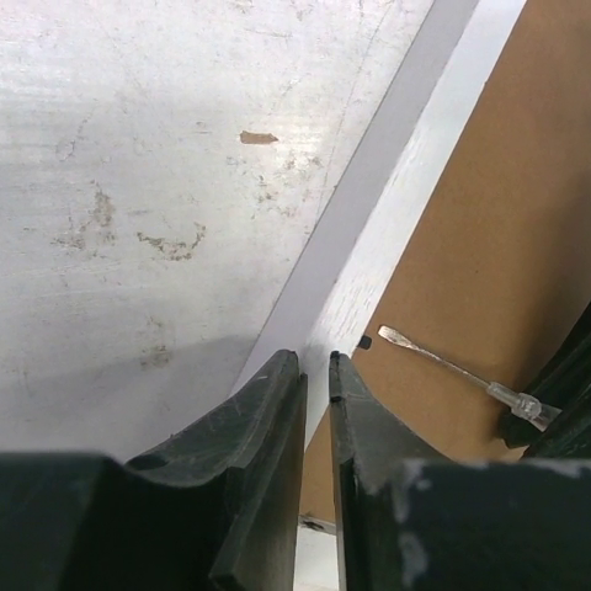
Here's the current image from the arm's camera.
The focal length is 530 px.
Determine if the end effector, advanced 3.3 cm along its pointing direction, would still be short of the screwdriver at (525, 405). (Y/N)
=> N
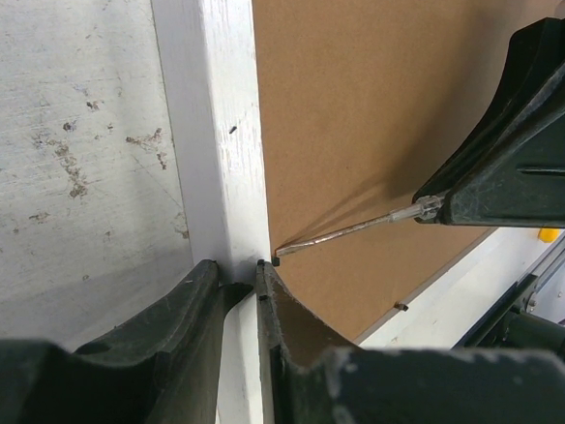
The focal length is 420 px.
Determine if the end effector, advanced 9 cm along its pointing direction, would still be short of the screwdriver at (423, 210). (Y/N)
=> N
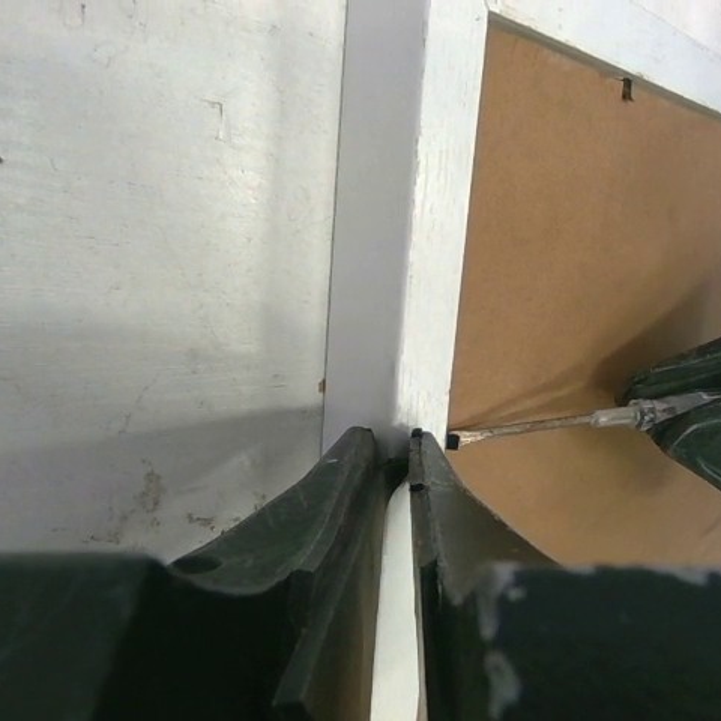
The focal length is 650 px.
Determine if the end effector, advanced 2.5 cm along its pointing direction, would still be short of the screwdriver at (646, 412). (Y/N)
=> Y
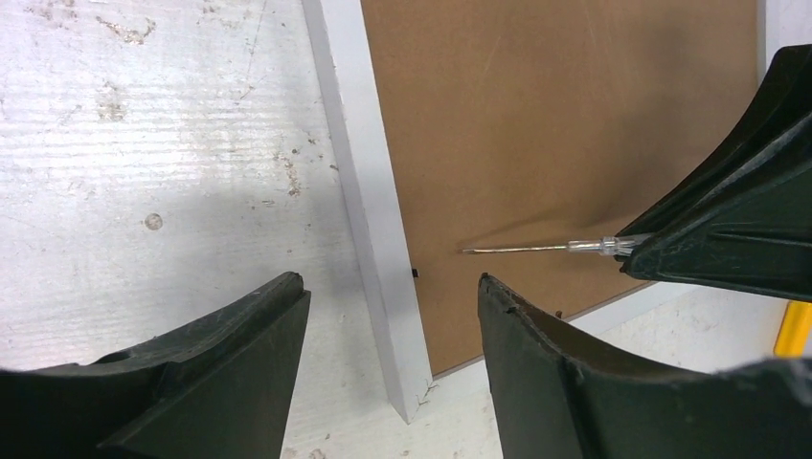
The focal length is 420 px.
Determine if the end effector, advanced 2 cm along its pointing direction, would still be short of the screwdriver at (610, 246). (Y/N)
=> Y
